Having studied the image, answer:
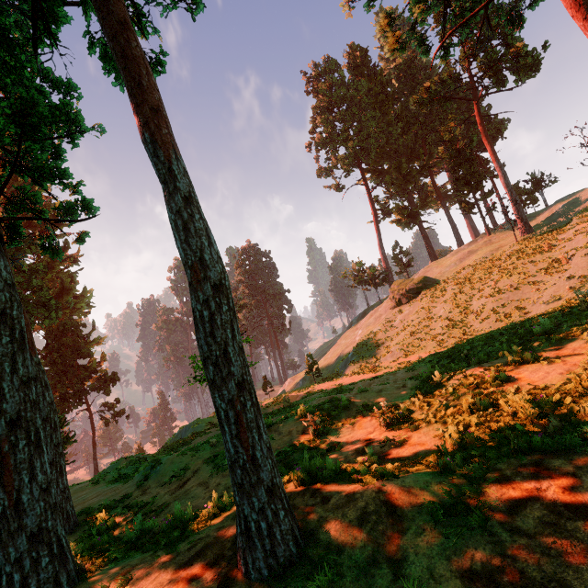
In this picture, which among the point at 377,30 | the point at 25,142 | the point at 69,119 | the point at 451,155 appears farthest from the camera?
the point at 451,155

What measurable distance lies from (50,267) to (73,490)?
4245 centimetres

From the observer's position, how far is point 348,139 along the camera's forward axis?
2052 inches

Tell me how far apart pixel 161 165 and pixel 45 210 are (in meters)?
14.4

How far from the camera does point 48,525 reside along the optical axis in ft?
15.6

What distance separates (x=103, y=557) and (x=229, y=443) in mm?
4897

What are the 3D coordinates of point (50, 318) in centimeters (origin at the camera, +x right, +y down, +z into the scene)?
(-2686, 268, 3238)

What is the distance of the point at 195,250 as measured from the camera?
4.28 m

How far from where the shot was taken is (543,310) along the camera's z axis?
1702cm

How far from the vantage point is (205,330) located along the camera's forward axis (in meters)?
4.16

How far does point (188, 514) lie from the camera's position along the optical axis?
672cm

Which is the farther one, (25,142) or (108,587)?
(25,142)

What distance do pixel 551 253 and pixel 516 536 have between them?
26.5 m

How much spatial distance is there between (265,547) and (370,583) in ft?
4.19

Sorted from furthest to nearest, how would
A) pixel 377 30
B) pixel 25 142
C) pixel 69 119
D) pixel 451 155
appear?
pixel 451 155, pixel 377 30, pixel 69 119, pixel 25 142

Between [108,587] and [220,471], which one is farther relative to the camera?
[220,471]

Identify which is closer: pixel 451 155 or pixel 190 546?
pixel 190 546

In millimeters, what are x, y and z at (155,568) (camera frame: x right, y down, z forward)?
(-2109, 4183, 4484)

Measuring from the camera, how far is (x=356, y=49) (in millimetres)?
60531

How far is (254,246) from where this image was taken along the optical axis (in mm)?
71500

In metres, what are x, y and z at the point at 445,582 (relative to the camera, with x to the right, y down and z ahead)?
(1.57, 2.99, 3.05)

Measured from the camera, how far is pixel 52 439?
32.3 ft

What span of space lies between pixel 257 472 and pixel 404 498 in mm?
2253
